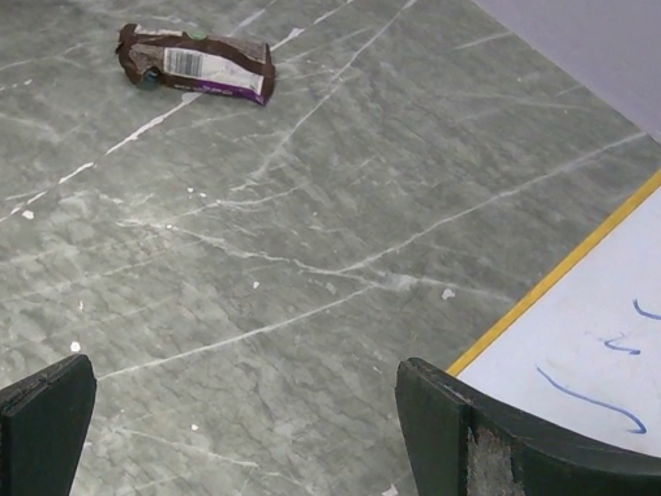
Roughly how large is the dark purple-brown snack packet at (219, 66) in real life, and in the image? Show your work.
True span ≈ 13.2 cm
Endpoints: (116, 50), (276, 76)
Apparent span = √((276 - 116)² + (76 - 50)²) = 162 px
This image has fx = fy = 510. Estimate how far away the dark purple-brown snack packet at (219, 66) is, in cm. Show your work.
Depth = focal length × true span / apparent span = 510 × 13.2 / 162 = 41.6 cm
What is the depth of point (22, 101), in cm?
41.7
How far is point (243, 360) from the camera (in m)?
0.349
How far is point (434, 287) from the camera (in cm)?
37.7
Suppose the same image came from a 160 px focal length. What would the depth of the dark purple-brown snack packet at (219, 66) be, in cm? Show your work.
Depth = focal length × true span / apparent span = 160 × 13.2 / 162 = 13.0 cm
